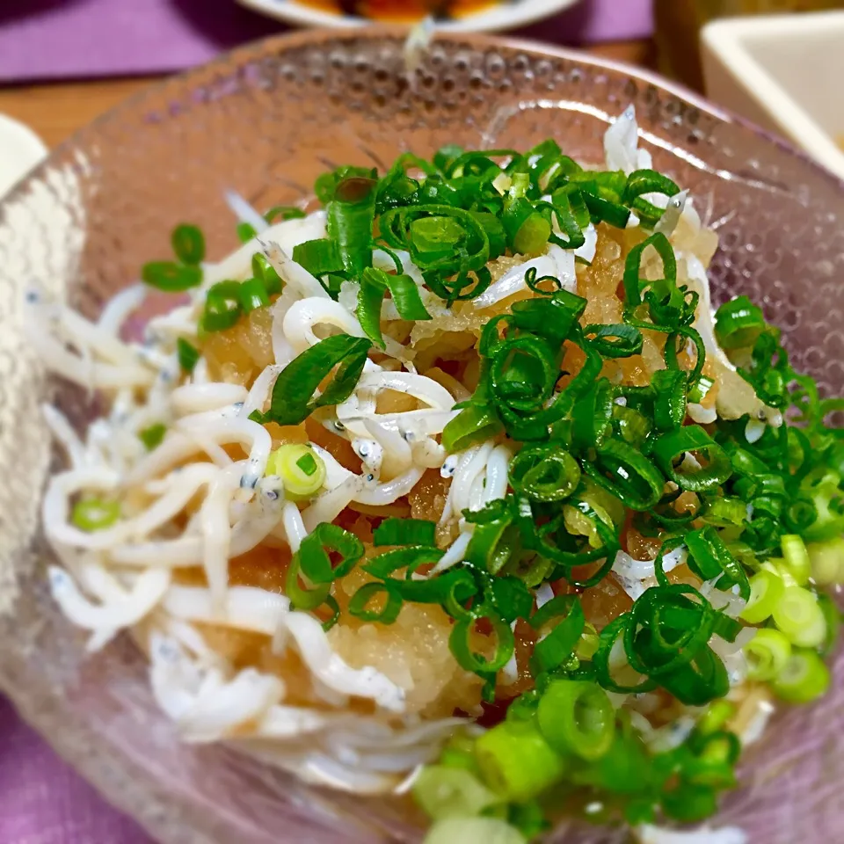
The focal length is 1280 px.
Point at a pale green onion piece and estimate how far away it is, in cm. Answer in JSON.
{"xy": [451, 793], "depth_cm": 12.7}
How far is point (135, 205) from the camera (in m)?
0.165
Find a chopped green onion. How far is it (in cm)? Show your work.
Position in the image: (311, 377)
Edge pixels: (261, 422), (367, 339)
Size in the image = √((367 - 261)² + (422 - 339)²) = 135 px
Actual size ≈ 1.3 cm
Depth = focal length × actual size / size in the image = 1280 × 1.3 / 135 = 12.3 cm
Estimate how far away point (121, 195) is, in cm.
16.4
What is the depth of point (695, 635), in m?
0.119
